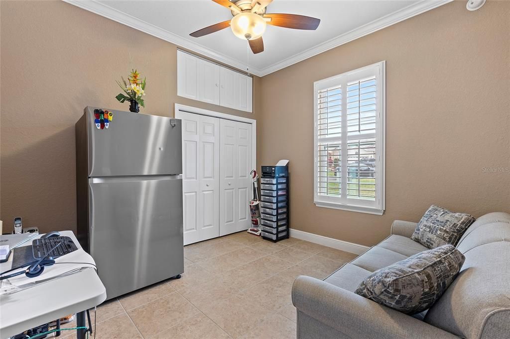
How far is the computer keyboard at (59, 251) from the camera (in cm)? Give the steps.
Edge pixels: (32, 251), (75, 245)
Actual size ≈ 23.6 cm
Apparent size = √((75 − 32)² + (251 − 245)²) = 43 px
Focal length ≈ 240 px
Depth = focal length × actual size ÷ apparent size = 240 × 23.6 ÷ 43 = 131.7 cm
